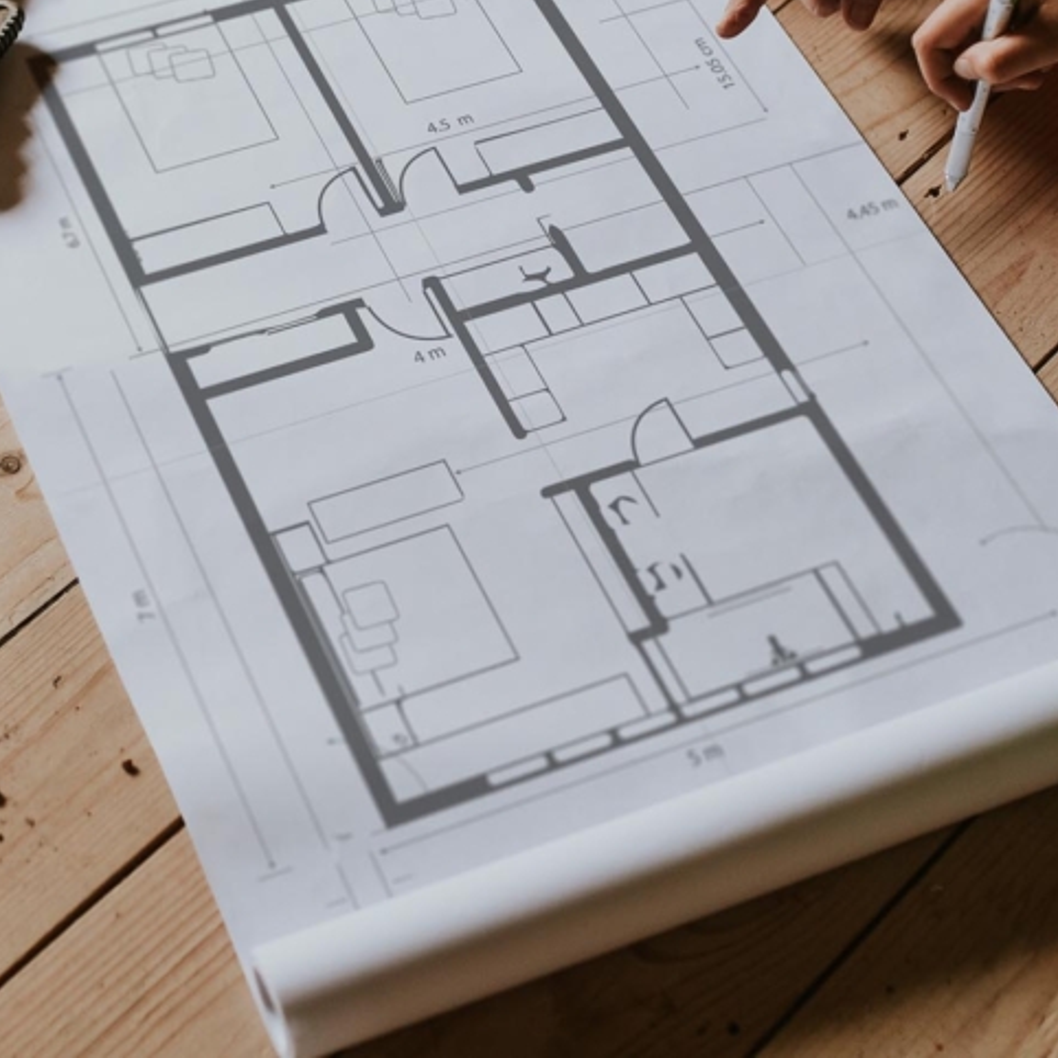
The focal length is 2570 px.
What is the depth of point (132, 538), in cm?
105.5
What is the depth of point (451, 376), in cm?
110.0
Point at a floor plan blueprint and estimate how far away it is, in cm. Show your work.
Location: (490, 383)
Opposite edges: (7, 75), (999, 681)
Size in the image = sqrt((999 - 7)**2 + (681 - 75)**2) = 1162 px
Physical size ~ 49.8 cm
Depth = focal length * physical size / size in the image = 2570 * 49.8 / 1162 = 110.1 cm
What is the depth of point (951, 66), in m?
1.166
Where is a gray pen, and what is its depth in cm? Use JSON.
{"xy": [980, 99], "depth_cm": 114.9}
